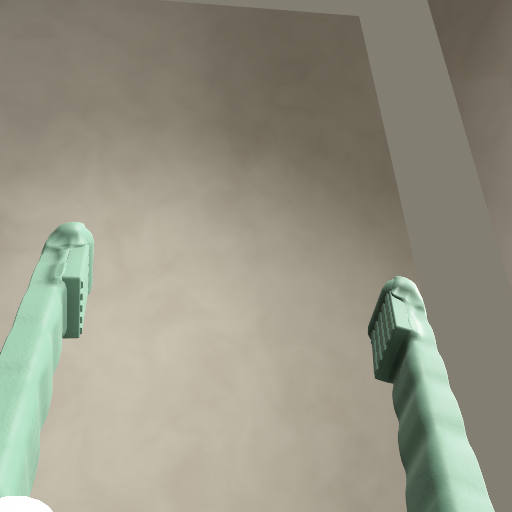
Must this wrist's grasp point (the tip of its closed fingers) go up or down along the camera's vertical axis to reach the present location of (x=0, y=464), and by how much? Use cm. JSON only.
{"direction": "down", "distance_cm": 2.6}

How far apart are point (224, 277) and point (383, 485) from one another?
162.2 cm

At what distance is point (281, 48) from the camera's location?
3.274 metres

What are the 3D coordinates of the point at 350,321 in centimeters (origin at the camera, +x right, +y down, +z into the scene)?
(64.5, 44.7, 268.6)

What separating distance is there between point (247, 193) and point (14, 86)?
1784mm

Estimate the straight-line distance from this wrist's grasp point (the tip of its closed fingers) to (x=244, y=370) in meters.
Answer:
2.397

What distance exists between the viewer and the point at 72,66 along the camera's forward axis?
287.2 centimetres

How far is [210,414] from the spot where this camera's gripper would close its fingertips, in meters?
2.388

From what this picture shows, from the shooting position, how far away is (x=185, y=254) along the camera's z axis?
2.615 meters

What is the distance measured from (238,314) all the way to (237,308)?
40mm

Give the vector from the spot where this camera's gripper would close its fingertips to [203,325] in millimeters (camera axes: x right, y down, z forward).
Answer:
(-327, 430, 2325)

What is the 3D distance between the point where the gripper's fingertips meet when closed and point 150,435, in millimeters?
2403

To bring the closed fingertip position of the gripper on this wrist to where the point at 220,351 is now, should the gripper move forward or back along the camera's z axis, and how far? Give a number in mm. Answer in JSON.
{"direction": "forward", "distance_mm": 2297}

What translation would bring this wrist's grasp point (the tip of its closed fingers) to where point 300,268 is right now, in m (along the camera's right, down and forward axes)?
(0.317, 0.075, 2.557)

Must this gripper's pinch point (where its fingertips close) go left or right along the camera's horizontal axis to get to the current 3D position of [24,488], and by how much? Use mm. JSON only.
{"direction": "left", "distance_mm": 38}

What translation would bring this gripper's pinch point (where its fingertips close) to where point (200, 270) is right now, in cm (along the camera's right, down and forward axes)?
(-36.0, 8.4, 242.5)

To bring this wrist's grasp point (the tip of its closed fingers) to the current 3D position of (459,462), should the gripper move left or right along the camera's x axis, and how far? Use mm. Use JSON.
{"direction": "right", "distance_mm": 55}

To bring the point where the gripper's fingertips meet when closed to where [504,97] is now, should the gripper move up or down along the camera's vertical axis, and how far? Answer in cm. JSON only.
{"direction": "up", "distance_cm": 83.3}

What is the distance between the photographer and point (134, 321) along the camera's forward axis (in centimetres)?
243.3

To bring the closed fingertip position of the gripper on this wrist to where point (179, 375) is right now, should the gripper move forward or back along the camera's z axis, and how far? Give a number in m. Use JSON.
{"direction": "forward", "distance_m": 2.213}
